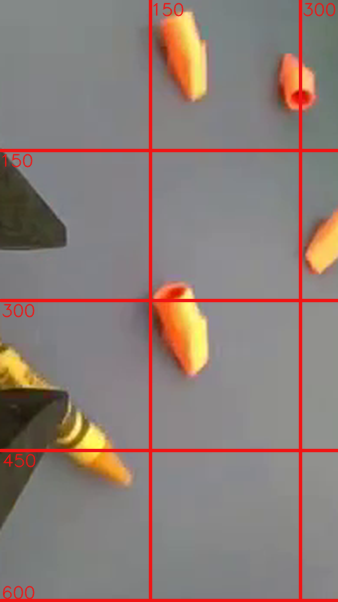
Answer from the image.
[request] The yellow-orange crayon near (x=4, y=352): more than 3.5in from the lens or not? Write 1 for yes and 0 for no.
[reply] 1
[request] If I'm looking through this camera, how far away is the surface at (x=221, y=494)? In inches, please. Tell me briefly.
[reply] Roughly 6in.
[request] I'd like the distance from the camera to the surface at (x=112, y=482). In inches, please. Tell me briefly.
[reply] About 5in from the camera.
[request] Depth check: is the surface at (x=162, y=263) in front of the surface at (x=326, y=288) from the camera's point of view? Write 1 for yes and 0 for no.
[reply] 1
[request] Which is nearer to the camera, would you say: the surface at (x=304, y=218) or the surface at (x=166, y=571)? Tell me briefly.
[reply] The nearer one is the surface at (x=166, y=571).
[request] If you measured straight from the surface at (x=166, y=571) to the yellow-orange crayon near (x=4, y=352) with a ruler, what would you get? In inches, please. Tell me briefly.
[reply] Estimated: 3in.
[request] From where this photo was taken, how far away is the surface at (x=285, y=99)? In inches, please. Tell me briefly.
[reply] Approximately 8in.
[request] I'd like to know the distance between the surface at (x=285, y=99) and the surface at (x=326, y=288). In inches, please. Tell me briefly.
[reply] I'd say 3in.
